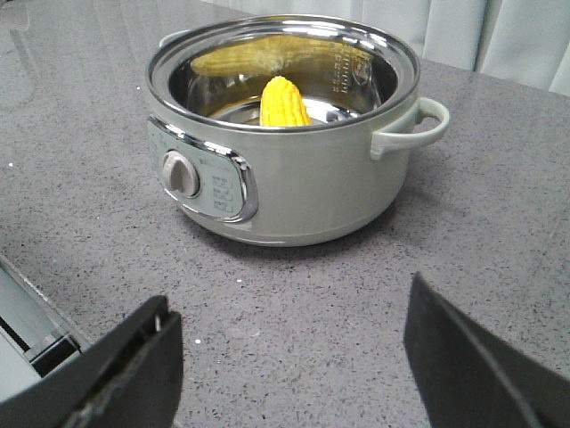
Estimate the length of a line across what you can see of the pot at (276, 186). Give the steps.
True size: about 23.7 cm
Edges: (149, 133), (446, 127)
Size in pixels = sqrt((446 - 149)^2 + (133 - 127)^2) = 297 px
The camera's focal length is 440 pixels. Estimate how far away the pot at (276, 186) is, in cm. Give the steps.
Distance from the camera = focal length * true size / size in pixels = 440 * 23.7 / 297 = 35.1 cm
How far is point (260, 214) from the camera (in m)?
0.351
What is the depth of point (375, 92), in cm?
43.3
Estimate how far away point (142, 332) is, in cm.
9.2
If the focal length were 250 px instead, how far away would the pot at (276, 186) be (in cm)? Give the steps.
Distance from the camera = focal length * true size / size in pixels = 250 * 23.7 / 297 = 19.9 cm
